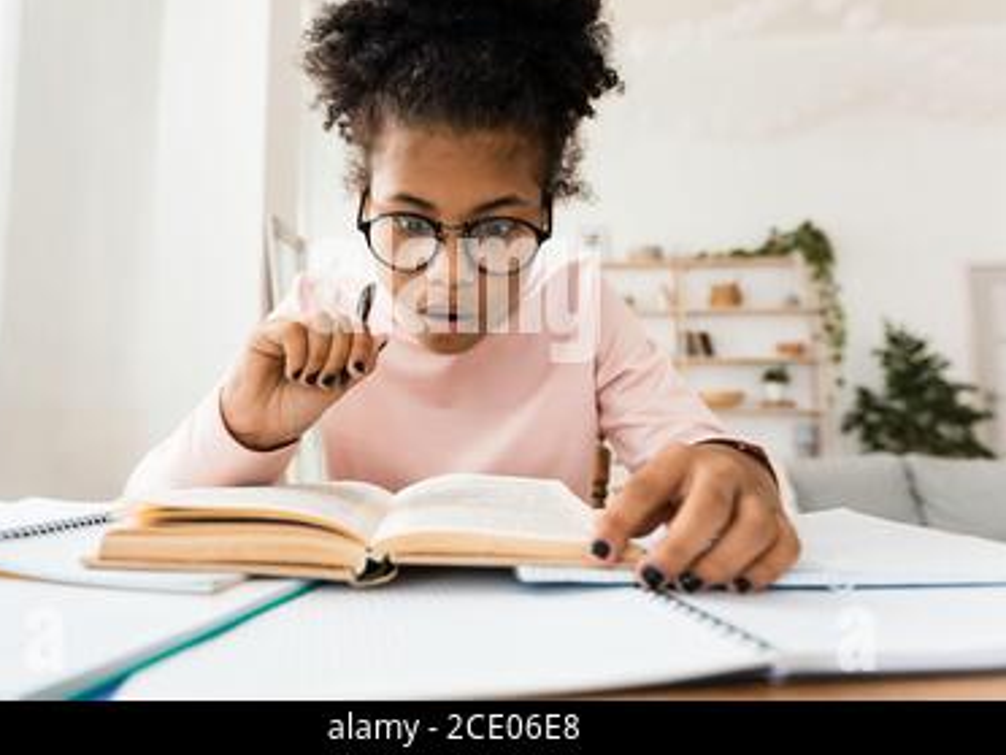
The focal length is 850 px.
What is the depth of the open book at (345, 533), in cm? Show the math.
Edge pixels: (95, 547), (595, 519)
Real size ≈ 28.9 cm
Size in pixels = √((595 - 95)² + (547 - 519)²) = 501 px
Depth = focal length × real size / size in pixels = 850 × 28.9 / 501 = 49.0 cm
